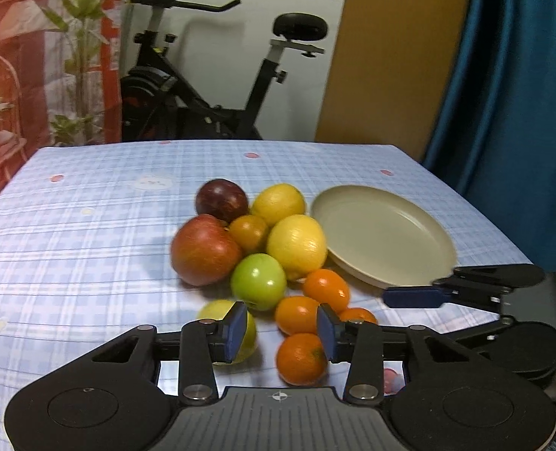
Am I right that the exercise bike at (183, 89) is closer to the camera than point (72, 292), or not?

No.

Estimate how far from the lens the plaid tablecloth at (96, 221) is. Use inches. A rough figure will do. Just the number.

12

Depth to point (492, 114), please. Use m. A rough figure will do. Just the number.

0.50

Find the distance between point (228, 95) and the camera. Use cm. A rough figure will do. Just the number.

135

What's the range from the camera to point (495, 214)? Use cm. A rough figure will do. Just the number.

50

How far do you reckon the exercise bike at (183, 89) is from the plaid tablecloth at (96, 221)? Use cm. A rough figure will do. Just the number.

99

